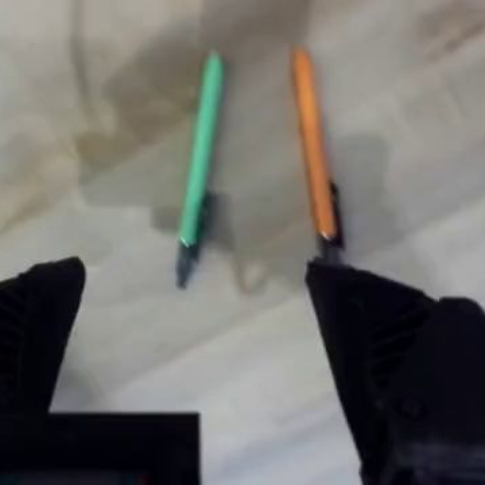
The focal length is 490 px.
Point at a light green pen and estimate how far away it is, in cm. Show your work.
Position in the image: (196, 206)
Edge pixels: (184, 288), (219, 56)
Apparent size = sqrt((219 - 184)**2 + (288 - 56)**2) = 235 px
Actual size ~ 14.9 cm
Depth = focal length * actual size / apparent size = 490 * 14.9 / 235 = 31.1 cm
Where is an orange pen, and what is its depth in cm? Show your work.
Position in the image: (325, 210)
Edge pixels: (300, 47), (329, 244)
Apparent size = sqrt((329 - 300)**2 + (244 - 47)**2) = 199 px
Actual size ~ 12.1 cm
Depth = focal length * actual size / apparent size = 490 * 12.1 / 199 = 29.8 cm
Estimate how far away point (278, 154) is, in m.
0.307
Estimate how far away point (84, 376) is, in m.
0.361
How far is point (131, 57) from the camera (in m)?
0.289
